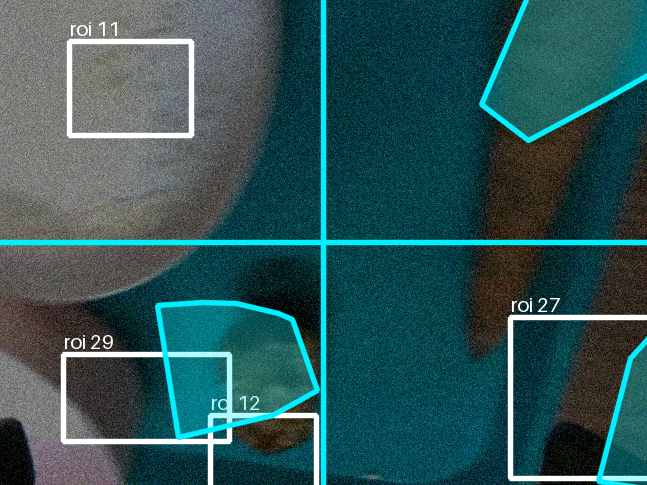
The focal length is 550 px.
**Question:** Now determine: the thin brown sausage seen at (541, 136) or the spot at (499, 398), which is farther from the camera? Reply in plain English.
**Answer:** Ranking the thin brown sausage seen at (541, 136) and the spot at (499, 398) by depth, the farther comes out as the spot at (499, 398).

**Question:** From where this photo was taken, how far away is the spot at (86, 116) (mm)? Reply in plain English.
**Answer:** The camera's distance to the spot at (86, 116) comes out to 164 millimeters.

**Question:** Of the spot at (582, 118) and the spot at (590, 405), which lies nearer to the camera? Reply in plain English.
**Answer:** The nearer to the camera, of the spot at (582, 118) and the spot at (590, 405), is the spot at (582, 118).

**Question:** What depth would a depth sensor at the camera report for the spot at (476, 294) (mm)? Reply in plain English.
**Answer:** From the viewpoint of this photo, the spot at (476, 294) is 170 millimeters away.

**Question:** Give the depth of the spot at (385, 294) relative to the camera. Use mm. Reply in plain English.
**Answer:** The spot at (385, 294) appears at a camera distance of 189 millimeters.

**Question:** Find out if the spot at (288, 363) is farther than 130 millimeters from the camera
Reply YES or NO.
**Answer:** YES

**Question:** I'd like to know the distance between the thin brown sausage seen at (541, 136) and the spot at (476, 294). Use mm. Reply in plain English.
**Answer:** The distance of the thin brown sausage seen at (541, 136) from the spot at (476, 294) is about 56 millimeters.

